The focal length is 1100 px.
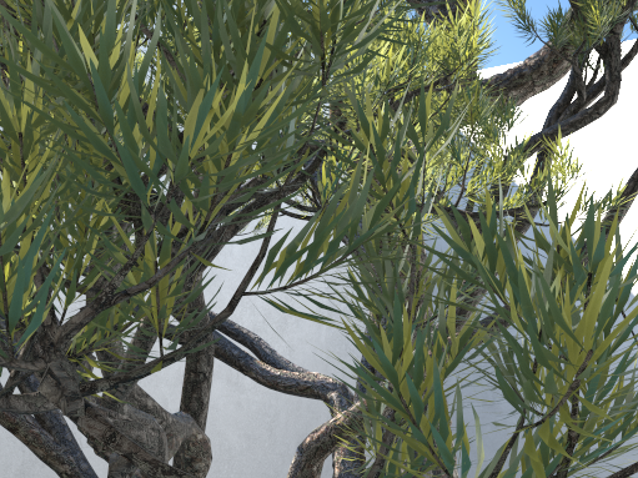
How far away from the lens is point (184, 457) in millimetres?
1290

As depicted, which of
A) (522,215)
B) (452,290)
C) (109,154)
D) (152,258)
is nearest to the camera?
(109,154)

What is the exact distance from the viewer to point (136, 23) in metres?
0.33

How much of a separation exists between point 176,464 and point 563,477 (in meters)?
1.08

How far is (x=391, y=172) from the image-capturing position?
1.14ft

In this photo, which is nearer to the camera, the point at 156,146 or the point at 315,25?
the point at 156,146

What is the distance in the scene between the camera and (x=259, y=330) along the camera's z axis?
5.65 m

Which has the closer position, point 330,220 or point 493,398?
point 330,220

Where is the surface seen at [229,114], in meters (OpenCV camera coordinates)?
(-0.02, -0.03, 0.23)

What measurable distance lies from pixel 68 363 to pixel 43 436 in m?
1.43

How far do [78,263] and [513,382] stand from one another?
0.15 m

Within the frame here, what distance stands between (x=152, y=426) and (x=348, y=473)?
48.7 inches

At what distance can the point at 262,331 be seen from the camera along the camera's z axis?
567cm

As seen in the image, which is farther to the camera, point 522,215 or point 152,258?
point 522,215

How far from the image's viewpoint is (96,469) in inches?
194

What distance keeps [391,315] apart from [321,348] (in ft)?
18.5

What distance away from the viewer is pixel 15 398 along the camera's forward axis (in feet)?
1.37

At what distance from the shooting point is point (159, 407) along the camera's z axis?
105 cm

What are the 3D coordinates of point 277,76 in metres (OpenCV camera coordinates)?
(-0.01, -0.04, 0.28)

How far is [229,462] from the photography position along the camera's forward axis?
5470 millimetres

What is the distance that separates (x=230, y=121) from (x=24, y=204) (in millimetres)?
62

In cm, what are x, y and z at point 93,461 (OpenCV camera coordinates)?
(-103, 101, 491)

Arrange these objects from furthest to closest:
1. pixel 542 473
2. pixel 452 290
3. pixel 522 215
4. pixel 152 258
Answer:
1. pixel 522 215
2. pixel 452 290
3. pixel 152 258
4. pixel 542 473
